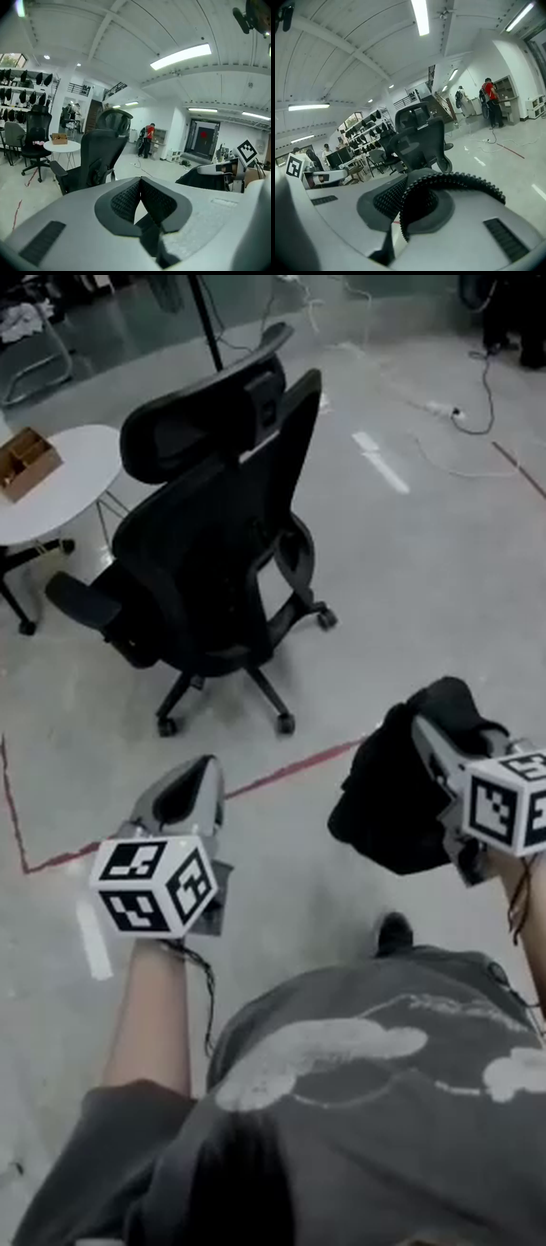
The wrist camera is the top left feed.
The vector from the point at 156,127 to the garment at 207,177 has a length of 3.63 m.
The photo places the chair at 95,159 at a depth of 0.53 m.
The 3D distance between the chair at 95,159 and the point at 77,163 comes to 1.71 m.
